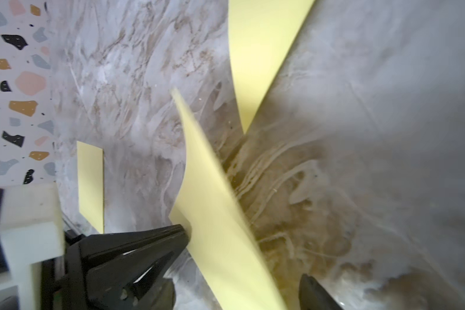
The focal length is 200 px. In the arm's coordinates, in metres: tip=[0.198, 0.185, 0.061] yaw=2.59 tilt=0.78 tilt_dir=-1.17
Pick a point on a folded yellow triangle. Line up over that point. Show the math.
Folded yellow triangle: pixel (261, 45)
Going straight down, the gripper lands at: (285, 252)
Error right in the picture ≈ -0.009 m
Error up in the picture ≈ 0.124 m
Picture right, in the arm's axes = (cos(yaw), sin(yaw)) = (cos(2.59), sin(2.59)) = (-0.852, 0.524)
Picture up, in the arm's axes = (-sin(yaw), cos(yaw)) = (-0.524, -0.852)
Move = error right × picture right + error up × picture up = -0.009 × (-0.852, 0.524) + 0.124 × (-0.524, -0.852) = (-0.057, -0.110) m
Goal = tip + move = (0.198, 0.185) + (-0.057, -0.110) = (0.141, 0.075) m
Distance to move = √((-0.057)² + (-0.110)²) = 0.124 m
Lined up before moving (within 0.02 m)? 0.124 ≥ 0.02, so no
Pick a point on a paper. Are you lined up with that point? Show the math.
Paper: pixel (218, 228)
Going straight down, the gripper lands at: (285, 252)
Error right in the picture ≈ -0.058 m
Error up in the picture ≈ 0.005 m
Picture right, in the arm's axes = (cos(yaw), sin(yaw)) = (cos(2.59), sin(2.59)) = (-0.852, 0.524)
Picture up, in the arm's axes = (-sin(yaw), cos(yaw)) = (-0.524, -0.852)
Move = error right × picture right + error up × picture up = -0.058 × (-0.852, 0.524) + 0.005 × (-0.524, -0.852) = (0.047, -0.035) m
Goal = tip + move = (0.198, 0.185) + (0.047, -0.035) = (0.245, 0.150) m
Distance to move = √(0.047² + (-0.035)²) = 0.059 m
Lined up (within 0.02 m)? 0.059 ≥ 0.02, so no
